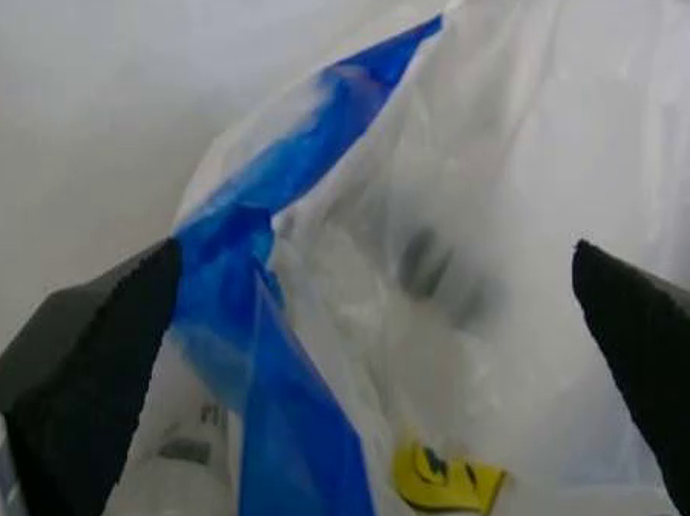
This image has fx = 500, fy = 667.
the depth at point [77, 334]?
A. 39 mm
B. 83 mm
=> B.
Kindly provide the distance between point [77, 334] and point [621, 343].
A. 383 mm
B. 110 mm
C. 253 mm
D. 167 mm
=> B.
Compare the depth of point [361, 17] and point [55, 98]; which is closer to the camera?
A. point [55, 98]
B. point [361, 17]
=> A.
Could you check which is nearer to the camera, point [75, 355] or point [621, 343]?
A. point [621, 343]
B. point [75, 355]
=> B.
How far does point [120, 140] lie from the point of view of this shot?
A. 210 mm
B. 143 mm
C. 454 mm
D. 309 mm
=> A.
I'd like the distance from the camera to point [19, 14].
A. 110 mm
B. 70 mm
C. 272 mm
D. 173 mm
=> D.
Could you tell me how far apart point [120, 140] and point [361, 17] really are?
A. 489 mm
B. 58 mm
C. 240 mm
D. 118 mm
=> D.
